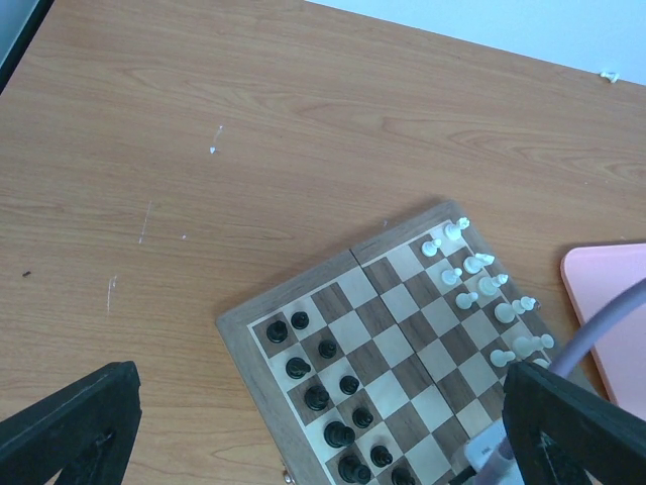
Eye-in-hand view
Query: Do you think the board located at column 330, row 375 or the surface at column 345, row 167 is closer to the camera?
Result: the board located at column 330, row 375
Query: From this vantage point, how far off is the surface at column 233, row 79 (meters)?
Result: 0.475 m
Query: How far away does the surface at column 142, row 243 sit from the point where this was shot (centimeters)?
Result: 37.3 cm
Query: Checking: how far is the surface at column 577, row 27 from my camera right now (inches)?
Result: 22.3 in
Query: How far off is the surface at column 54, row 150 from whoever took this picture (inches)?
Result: 15.4 in
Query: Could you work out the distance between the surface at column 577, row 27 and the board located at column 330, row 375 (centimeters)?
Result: 60.6 cm
